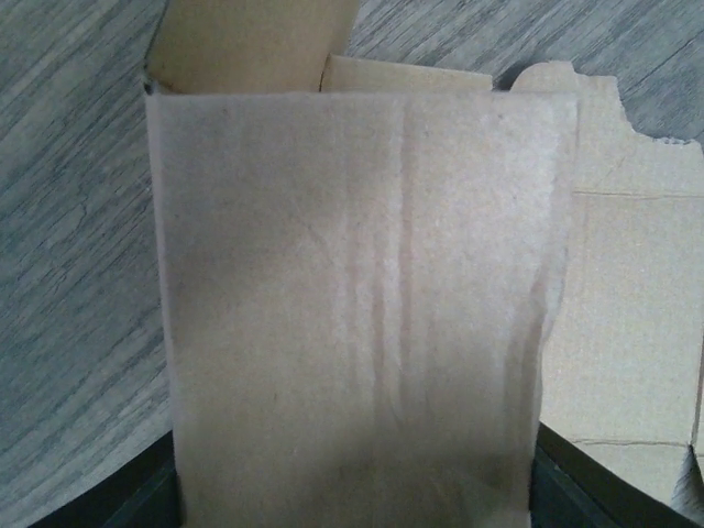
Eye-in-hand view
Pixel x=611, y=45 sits 6.5 inches from the camera.
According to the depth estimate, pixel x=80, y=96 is 6.6 inches from the camera.
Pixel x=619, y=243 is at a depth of 6.7 inches.
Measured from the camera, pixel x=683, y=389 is 6.8 inches away.
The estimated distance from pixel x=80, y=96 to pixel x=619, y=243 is 8.7 inches.
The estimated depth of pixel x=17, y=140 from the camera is 6.7 inches.
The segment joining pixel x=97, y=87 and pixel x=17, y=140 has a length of 1.5 inches.
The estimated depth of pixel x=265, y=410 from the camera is 2.5 inches.
